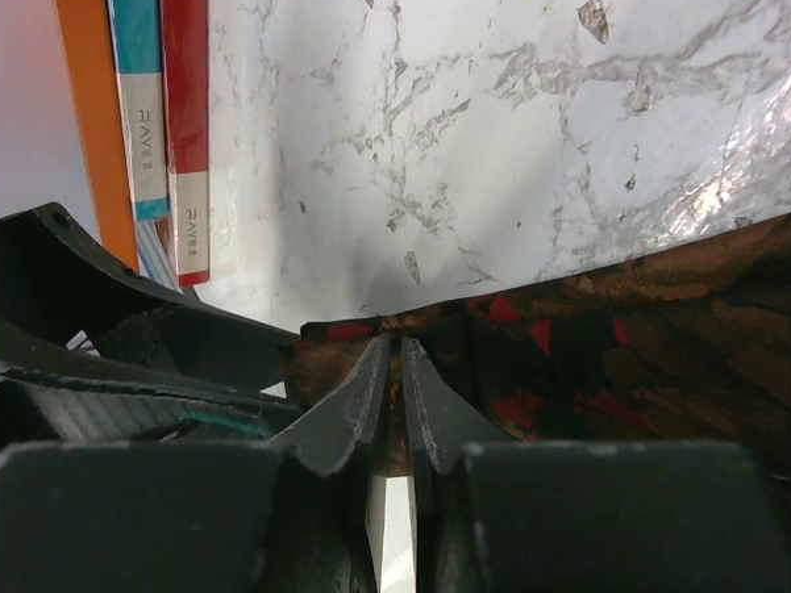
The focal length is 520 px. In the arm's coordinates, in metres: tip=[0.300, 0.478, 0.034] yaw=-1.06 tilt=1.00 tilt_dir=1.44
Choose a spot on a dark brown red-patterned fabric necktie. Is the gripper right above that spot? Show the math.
Dark brown red-patterned fabric necktie: pixel (690, 342)
Spot straight below the gripper: (398, 349)
Offset right in the picture ~ 0.074 m
Offset up in the picture ~ 0.028 m
Picture right, in the arm's axes = (cos(yaw), sin(yaw)) = (cos(-1.06), sin(-1.06)) = (0.489, -0.872)
Picture up, in the arm's axes = (-sin(yaw), cos(yaw)) = (0.872, 0.489)
Move = offset right * picture right + offset up * picture up = 0.074 * (0.489, -0.872) + 0.028 * (0.872, 0.489) = (0.061, -0.051) m
New position = tip + move = (0.300, 0.478) + (0.061, -0.051) = (0.361, 0.427) m
Length of the move = sqrt(0.061**2 + (-0.051)**2) = 0.080 m
Lined up (within 0.02 m)? 0.080 >= 0.02, so no
